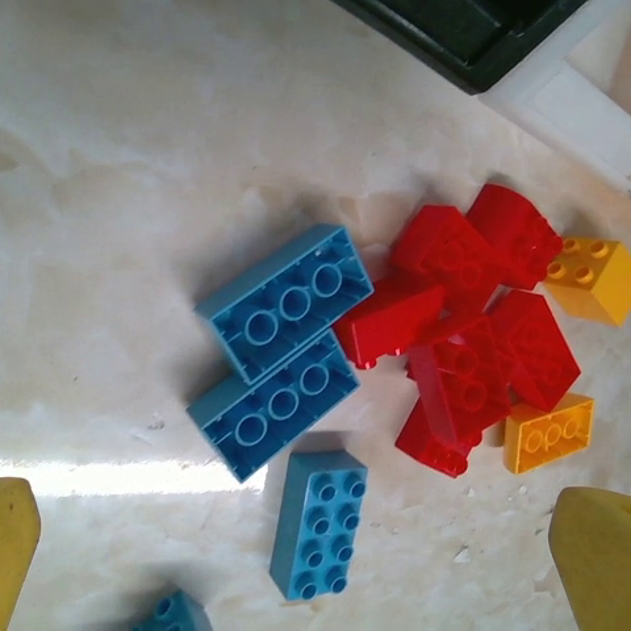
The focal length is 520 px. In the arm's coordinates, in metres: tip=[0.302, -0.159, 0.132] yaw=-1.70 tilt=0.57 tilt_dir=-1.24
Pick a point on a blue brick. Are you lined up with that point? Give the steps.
Blue brick: at (266, 314)
Where the gripper would land: (138, 351)
Gap right in the image ≈ 0.043 m
Gap up in the image ≈ 0.014 m
Image right, in the arm's axes = (cos(yaw), sin(yaw)) = (cos(-1.70), sin(-1.70)) = (-0.129, -0.992)
Image up, in the arm's axes = (-sin(yaw), cos(yaw)) = (0.992, -0.129)
Move = gap right × image right + gap up × image up = 0.043 × (-0.129, -0.992) + 0.014 × (0.992, -0.129) = (0.008, -0.044) m
New position = tip + move = (0.302, -0.159) + (0.008, -0.044) = (0.310, -0.203) m
Length of the move = √(0.008² + (-0.044)²) = 0.045 m
Lined up (within 0.02 m)? 0.045 ≥ 0.02, so no
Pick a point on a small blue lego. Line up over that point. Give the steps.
Small blue lego: at (249, 421)
Where the gripper would land: (138, 351)
Gap right in the image ≈ 0.037 m
Gap up in the image ≈ -0.029 m
Image right, in the arm's axes = (cos(yaw), sin(yaw)) = (cos(-1.70), sin(-1.70)) = (-0.129, -0.992)
Image up, in the arm's axes = (-sin(yaw), cos(yaw)) = (0.992, -0.129)
Move = gap right × image right + gap up × image up = 0.037 × (-0.129, -0.992) + (-0.029) × (0.992, -0.129) = (-0.034, -0.033) m
New position = tip + move = (0.302, -0.159) + (-0.034, -0.033) = (0.268, -0.192) m
Length of the move = √((-0.034)² + (-0.033)²) = 0.047 m
Lined up before moving (within 0.02 m)? 0.047 ≥ 0.02, so no
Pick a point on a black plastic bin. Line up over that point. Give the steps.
Black plastic bin: at (473, 40)
Where the gripper would land: (138, 351)
Gap right in the image ≈ 0.116 m
Gap up in the image ≈ 0.114 m
Image right, in the arm's axes = (cos(yaw), sin(yaw)) = (cos(-1.70), sin(-1.70)) = (-0.129, -0.992)
Image up, in the arm's axes = (-sin(yaw), cos(yaw)) = (0.992, -0.129)
Move = gap right × image right + gap up × image up = 0.116 × (-0.129, -0.992) + 0.114 × (0.992, -0.129) = (0.098, -0.130) m
New position = tip + move = (0.302, -0.159) + (0.098, -0.130) = (0.400, -0.289) m
Length of the move = √(0.098² + (-0.130)²) = 0.163 m
Lined up before moving (within 0.02 m)? 0.163 ≥ 0.02, so no
